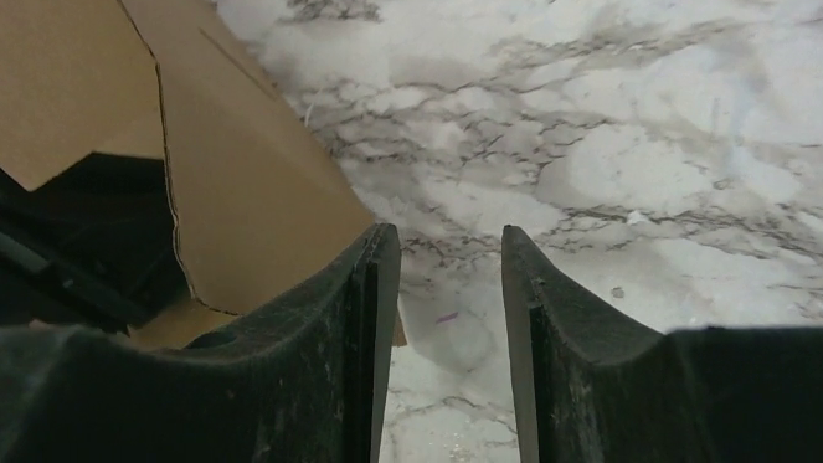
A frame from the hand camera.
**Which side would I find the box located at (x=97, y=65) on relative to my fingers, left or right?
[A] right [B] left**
B

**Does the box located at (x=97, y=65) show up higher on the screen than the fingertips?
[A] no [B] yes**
B

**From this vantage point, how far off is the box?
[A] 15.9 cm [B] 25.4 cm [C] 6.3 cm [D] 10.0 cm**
A

